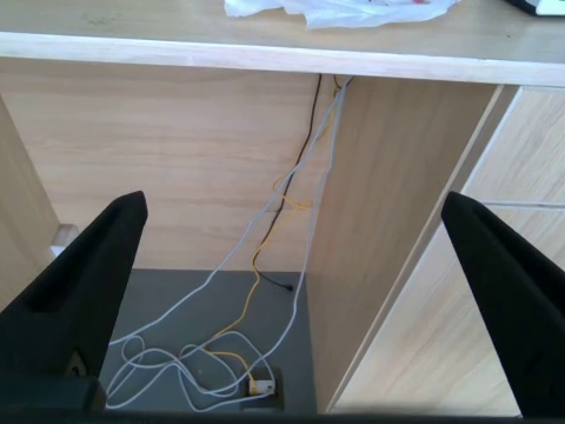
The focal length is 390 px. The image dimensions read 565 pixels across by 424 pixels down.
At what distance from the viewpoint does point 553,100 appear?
32.2 centimetres

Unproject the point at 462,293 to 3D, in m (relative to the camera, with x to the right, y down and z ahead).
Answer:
(0.238, 0.109, 0.528)

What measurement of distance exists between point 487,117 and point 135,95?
718mm

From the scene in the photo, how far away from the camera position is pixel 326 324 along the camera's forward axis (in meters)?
0.958

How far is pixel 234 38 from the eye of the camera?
0.920 feet

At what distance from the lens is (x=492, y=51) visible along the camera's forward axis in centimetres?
31.1

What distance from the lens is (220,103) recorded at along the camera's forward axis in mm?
863

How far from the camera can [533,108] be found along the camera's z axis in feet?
1.073

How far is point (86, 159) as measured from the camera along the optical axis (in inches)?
37.84

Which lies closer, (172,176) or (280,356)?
(172,176)

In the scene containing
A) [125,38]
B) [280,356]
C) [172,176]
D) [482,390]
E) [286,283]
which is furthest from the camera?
[286,283]

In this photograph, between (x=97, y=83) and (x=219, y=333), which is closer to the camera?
(x=97, y=83)

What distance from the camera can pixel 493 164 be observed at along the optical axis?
14.49 inches

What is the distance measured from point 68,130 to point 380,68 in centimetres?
84.0

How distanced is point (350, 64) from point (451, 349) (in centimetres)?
54.4

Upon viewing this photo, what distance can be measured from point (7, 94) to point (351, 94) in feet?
2.400

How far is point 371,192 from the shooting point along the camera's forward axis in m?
0.666

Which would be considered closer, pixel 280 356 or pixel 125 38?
pixel 125 38

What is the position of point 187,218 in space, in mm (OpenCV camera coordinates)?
(-267, 21, 1114)

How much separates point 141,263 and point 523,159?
3.743ft

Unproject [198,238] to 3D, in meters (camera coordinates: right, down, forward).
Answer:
(-0.249, 0.082, 1.173)

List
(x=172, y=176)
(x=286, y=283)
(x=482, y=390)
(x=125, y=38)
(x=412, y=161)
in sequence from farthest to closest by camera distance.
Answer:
(x=286, y=283) > (x=172, y=176) > (x=482, y=390) > (x=412, y=161) > (x=125, y=38)

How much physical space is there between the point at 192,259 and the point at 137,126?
492 mm
